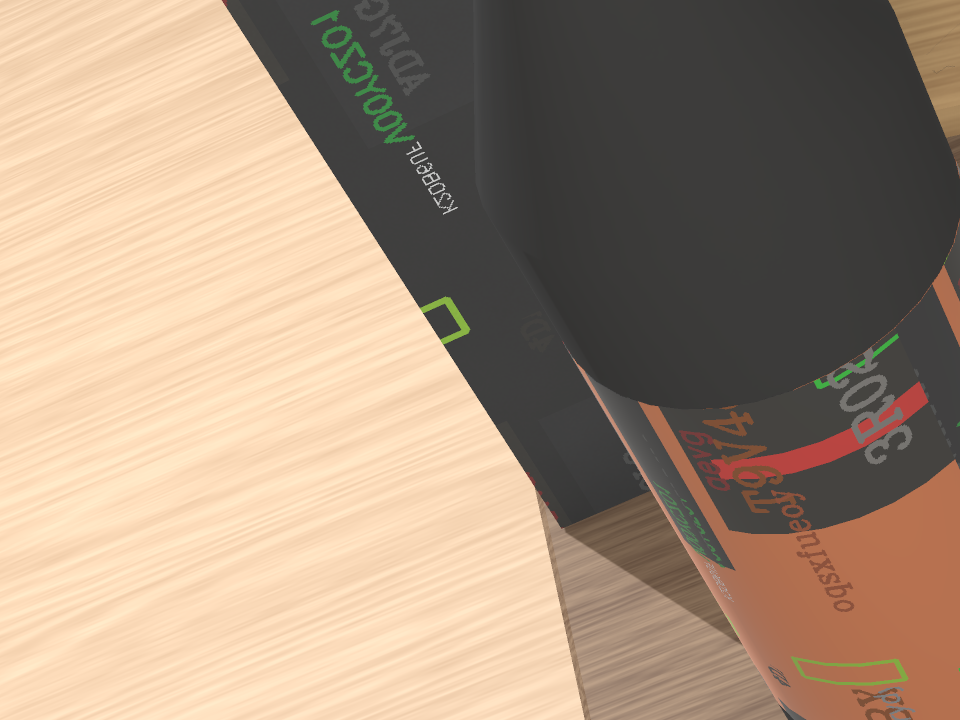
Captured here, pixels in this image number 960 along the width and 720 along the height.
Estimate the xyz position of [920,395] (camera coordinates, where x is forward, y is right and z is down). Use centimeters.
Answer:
(44.6, 7.5, 0.6)

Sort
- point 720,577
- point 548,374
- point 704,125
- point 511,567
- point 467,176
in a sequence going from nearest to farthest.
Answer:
point 704,125 < point 720,577 < point 467,176 < point 548,374 < point 511,567

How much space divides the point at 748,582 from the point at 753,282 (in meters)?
0.084

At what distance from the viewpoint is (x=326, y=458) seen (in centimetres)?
173.9

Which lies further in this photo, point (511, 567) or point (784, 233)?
point (511, 567)

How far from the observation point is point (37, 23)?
2.249 m

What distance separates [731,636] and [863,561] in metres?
0.138

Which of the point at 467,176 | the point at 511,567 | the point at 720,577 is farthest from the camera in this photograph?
the point at 511,567

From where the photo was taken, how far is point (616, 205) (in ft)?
1.352

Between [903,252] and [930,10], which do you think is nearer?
[903,252]

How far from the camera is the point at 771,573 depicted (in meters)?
0.475

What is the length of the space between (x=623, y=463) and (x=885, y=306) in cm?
20.7

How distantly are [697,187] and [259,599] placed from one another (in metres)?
1.296

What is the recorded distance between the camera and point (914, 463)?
17.85 inches

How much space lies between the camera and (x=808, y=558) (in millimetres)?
467

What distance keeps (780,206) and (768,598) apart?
3.96 inches

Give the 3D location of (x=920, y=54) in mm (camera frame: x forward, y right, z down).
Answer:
(689, 116, -81)

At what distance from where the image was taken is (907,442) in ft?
1.476

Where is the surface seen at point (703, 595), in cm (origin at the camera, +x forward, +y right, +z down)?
(61.3, 5.3, 5.5)

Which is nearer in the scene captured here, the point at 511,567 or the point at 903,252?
the point at 903,252

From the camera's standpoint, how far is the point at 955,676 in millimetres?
493

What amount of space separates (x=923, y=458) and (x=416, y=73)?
150 millimetres

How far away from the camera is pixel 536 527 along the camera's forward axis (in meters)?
1.620
